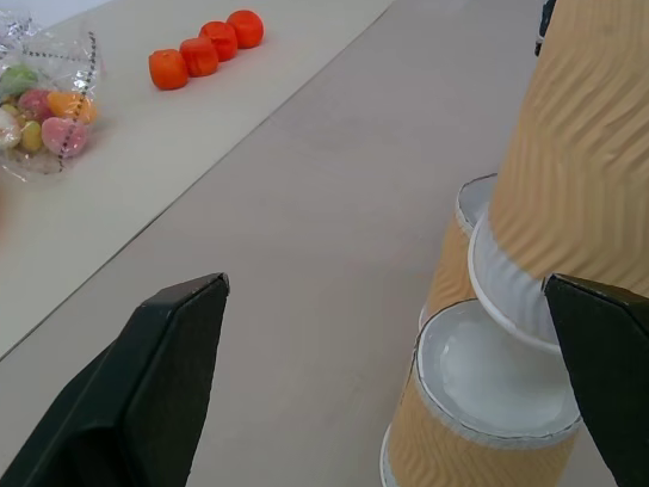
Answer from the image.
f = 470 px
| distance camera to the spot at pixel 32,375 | 25cm. |
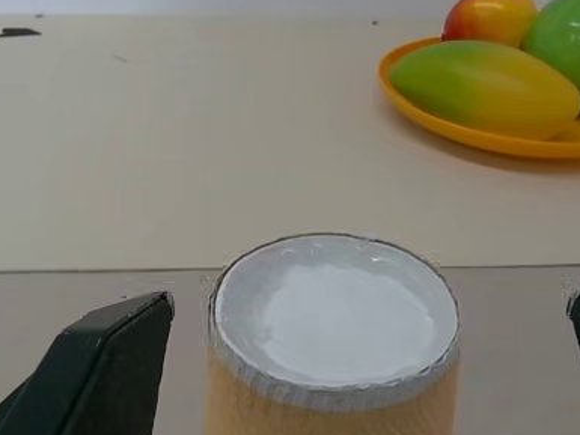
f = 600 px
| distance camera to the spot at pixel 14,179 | 34cm. |
